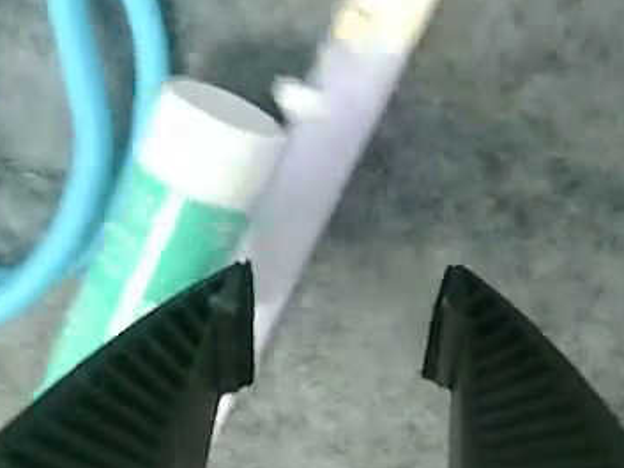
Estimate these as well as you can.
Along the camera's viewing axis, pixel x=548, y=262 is 13.9 cm out.
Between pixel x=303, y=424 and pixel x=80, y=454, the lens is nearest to pixel x=80, y=454.
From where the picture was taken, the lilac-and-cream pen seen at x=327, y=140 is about 13.3 cm away.
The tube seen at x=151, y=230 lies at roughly 12.4 cm from the camera.
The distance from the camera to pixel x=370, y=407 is 15.1 cm.
